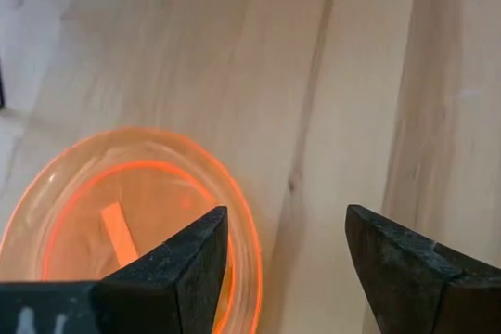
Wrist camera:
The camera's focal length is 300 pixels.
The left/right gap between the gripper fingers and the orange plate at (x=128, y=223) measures 0.086 m left.
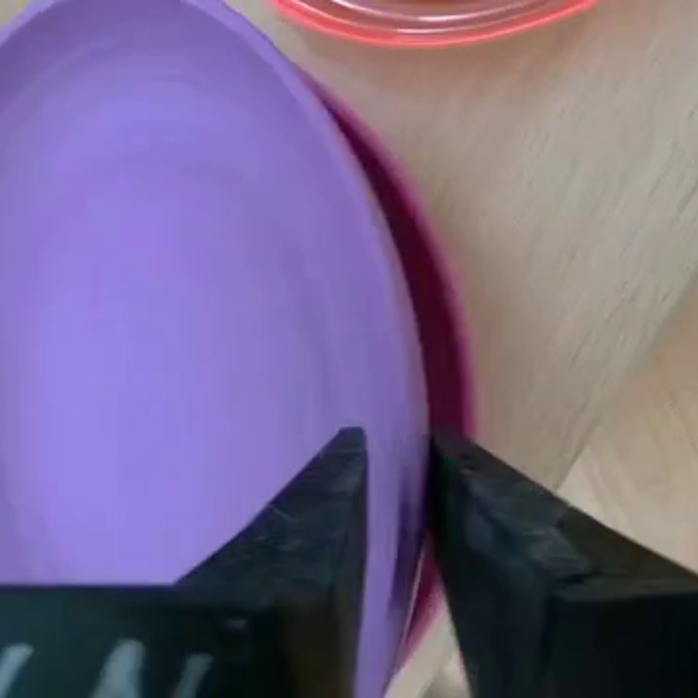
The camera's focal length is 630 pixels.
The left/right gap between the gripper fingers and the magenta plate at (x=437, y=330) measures 0.012 m right.
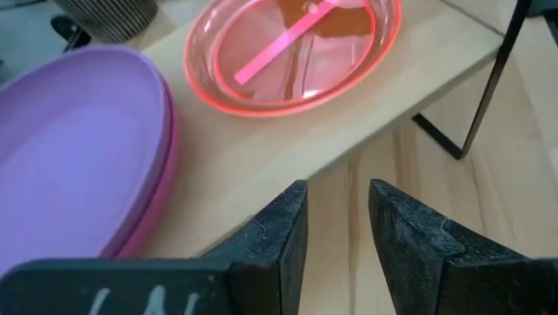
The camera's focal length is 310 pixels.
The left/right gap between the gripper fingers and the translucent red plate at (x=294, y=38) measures 0.023 m left.
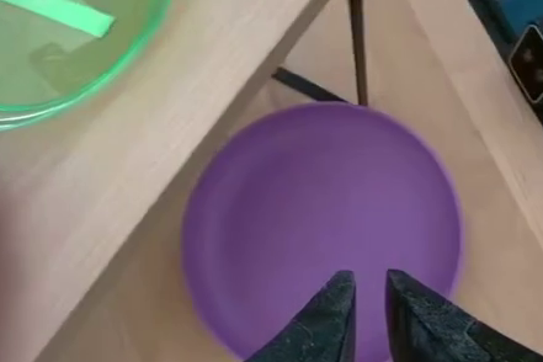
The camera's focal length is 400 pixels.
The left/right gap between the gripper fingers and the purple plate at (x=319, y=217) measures 0.021 m left.
